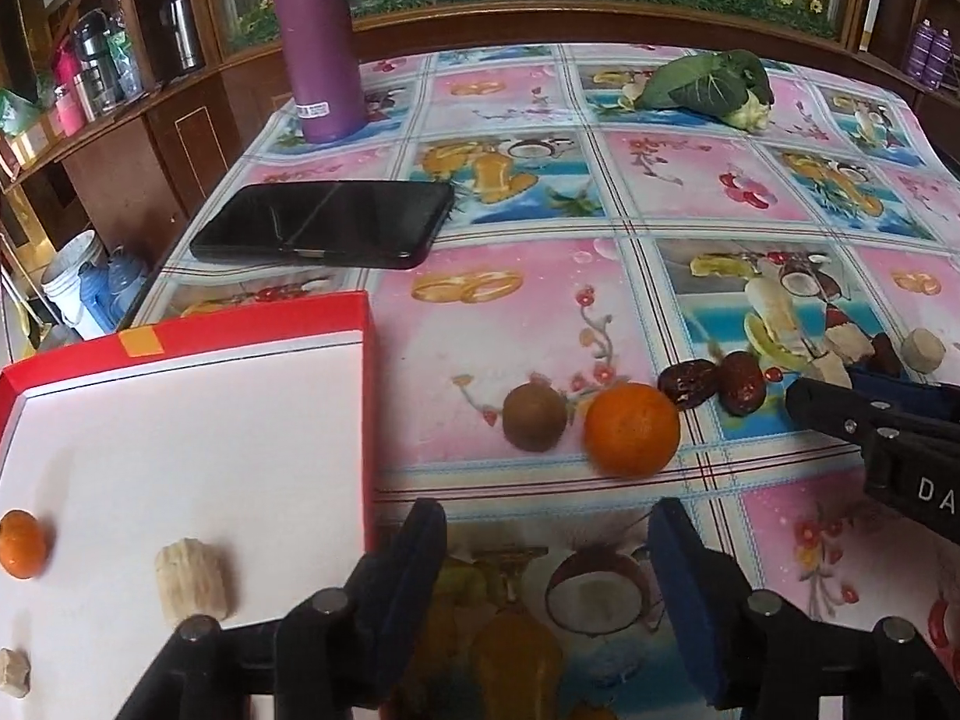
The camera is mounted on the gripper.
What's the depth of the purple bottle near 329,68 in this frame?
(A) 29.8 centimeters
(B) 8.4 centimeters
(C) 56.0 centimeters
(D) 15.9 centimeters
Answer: A
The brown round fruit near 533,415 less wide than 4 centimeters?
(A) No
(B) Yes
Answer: B
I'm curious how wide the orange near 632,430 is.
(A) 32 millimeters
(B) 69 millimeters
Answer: A
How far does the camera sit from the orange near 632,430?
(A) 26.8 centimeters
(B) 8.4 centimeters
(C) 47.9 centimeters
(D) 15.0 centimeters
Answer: D
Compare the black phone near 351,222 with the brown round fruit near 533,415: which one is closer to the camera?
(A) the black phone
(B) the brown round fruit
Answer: B
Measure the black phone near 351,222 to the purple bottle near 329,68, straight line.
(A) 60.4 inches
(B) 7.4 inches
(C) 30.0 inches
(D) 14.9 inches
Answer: B
